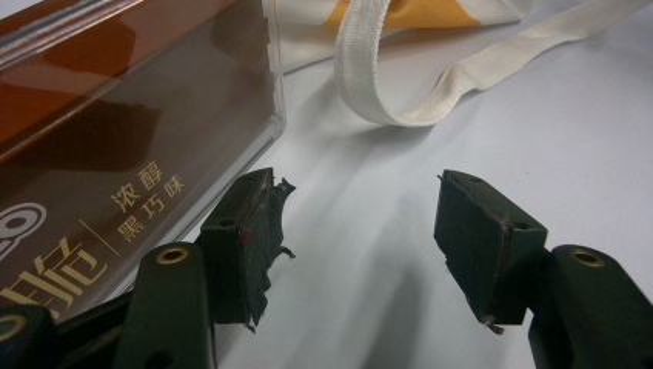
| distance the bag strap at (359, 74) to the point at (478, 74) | 89 millimetres |
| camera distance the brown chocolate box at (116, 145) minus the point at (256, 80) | -40 millimetres |
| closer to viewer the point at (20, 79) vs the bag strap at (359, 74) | The point at (20, 79) |
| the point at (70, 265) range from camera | 85 millimetres |
